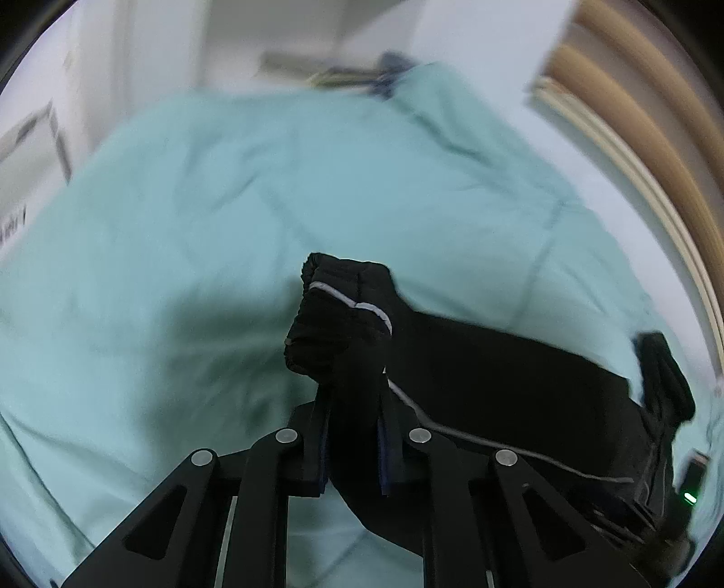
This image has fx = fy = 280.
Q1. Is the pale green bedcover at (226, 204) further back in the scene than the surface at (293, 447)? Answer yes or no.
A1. Yes

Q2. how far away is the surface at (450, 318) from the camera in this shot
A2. 21.1 centimetres

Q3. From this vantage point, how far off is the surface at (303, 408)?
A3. 9.4 centimetres

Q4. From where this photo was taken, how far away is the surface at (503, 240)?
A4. 31.0 centimetres

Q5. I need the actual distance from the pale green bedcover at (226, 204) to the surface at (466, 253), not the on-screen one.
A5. 23.1 centimetres

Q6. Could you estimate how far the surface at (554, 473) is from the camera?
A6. 13.8 centimetres

